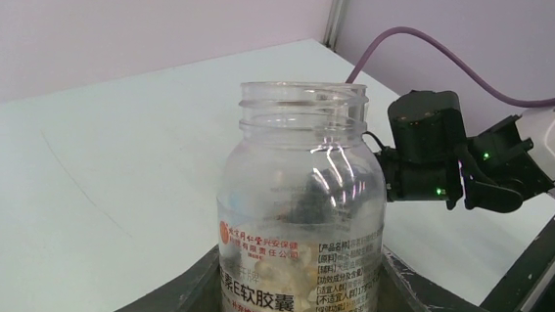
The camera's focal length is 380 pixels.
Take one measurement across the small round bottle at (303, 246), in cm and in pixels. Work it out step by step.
Physical size: about 4.7 cm
Edge pixels: (219, 244), (379, 249)
Size in the image = sqrt((379 - 219)^2 + (249 - 244)^2) = 160 px
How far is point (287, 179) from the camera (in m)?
0.10
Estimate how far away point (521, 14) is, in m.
0.71
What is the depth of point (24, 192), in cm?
49.0
